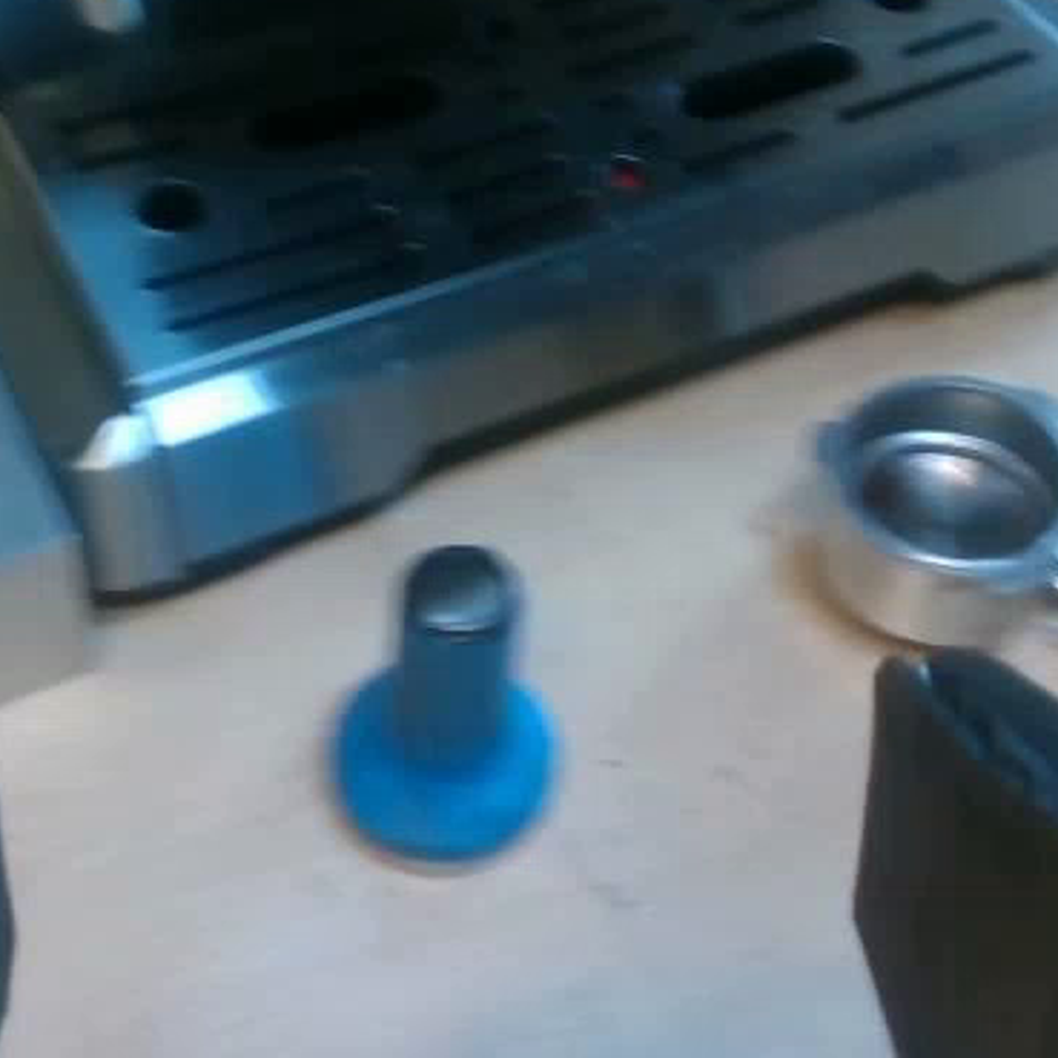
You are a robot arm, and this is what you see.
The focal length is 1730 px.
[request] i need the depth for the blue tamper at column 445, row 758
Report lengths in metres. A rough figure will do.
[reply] About 0.37 metres
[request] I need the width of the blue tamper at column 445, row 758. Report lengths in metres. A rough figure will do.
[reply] About 0.04 metres
